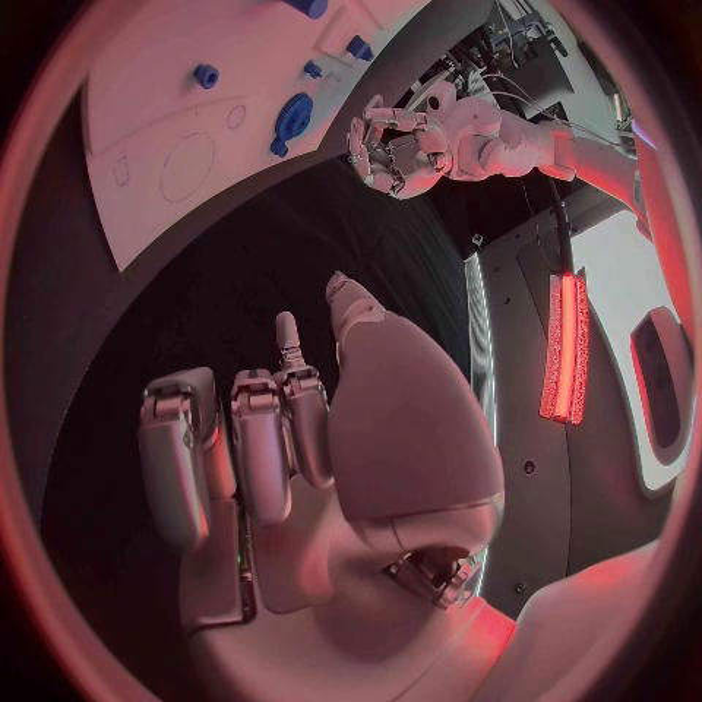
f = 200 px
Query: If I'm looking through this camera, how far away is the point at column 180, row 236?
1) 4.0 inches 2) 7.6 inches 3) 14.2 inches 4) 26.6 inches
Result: 2)
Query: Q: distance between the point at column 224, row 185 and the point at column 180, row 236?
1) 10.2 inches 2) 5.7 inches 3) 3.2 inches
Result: 3)
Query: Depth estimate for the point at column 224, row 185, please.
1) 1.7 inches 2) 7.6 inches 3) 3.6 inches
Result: 2)
